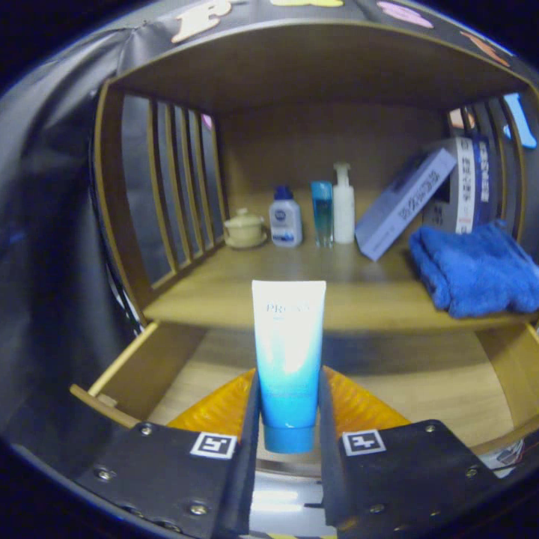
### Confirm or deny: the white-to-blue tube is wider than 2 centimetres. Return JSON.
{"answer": true}

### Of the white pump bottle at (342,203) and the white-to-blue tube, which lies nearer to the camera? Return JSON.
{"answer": "white-to-blue tube"}

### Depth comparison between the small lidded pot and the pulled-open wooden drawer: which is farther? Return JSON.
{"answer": "small lidded pot"}

